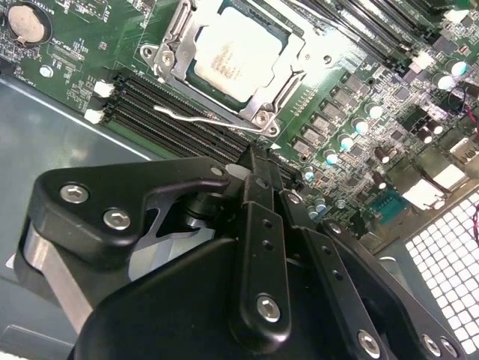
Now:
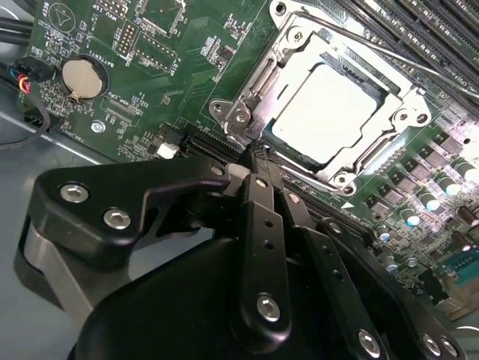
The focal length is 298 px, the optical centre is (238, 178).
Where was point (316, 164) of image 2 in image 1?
[238, 104]
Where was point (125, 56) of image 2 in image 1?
[63, 4]
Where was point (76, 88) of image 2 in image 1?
[22, 33]
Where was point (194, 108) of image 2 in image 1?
[127, 53]
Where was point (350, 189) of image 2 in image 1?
[274, 130]
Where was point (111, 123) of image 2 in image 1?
[58, 68]
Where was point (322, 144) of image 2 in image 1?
[240, 83]
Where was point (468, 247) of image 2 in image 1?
[384, 184]
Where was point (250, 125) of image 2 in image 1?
[175, 66]
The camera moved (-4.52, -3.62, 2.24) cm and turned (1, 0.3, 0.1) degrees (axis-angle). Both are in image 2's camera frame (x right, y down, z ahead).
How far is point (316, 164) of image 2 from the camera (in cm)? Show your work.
Match in image 1: (238, 104)
Lens distortion: small
With the camera's turn undone = (238, 104) rotated by (-1, -0.3, -0.1) degrees = (236, 109)
Parallax in x = 236 − 316 = -80 px
Pixels from centre = 236 − 238 = -2 px
Depth = (focal length × move right − pixels from centre × move ahead) / parallax = (298 × (-4.52) − (-2) × 2.24) / (-80) = (-1346.96 − (-4.48)) / (-80) = -1342.48 / (-80) = 16.8 cm
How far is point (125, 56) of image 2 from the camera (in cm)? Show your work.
Match in image 1: (63, 4)
Lens distortion: small
With the camera's turn undone = (63, 4) rotated by (-1, -0.3, -0.1) degrees = (62, 11)
Parallax in x = 62 − 125 = -63 px
Pixels from centre = 62 − 238 = -176 px
Depth = (focal length × move right − pixels from centre × move ahead) / parallax = (298 × (-4.52) − (-176) × 2.24) / (-63) = (-1346.96 − (-394.24)) / (-63) = -952.72 / (-63) = 15.1 cm
